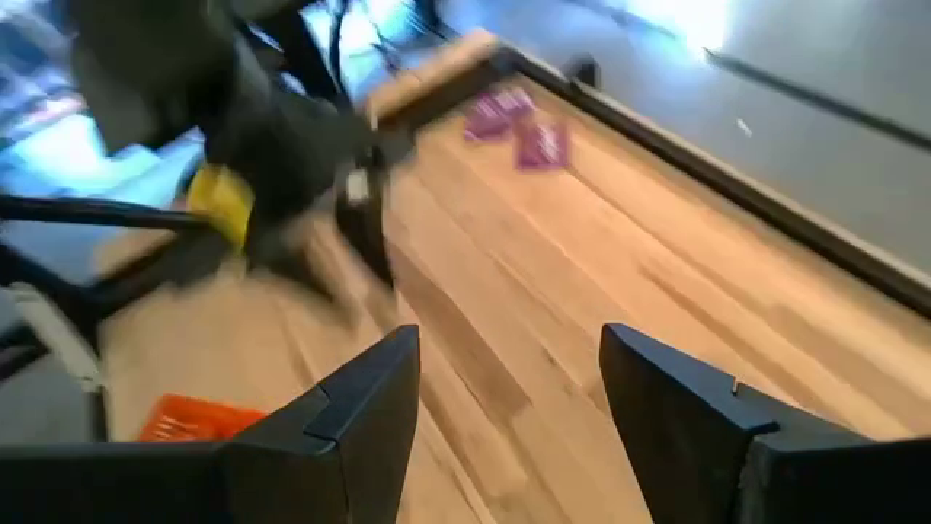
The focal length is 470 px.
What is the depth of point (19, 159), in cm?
279.0
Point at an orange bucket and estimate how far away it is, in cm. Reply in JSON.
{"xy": [189, 419], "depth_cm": 47.4}
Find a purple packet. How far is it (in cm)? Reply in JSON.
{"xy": [541, 137], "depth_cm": 66.5}
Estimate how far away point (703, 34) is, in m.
2.399
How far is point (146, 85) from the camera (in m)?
0.200
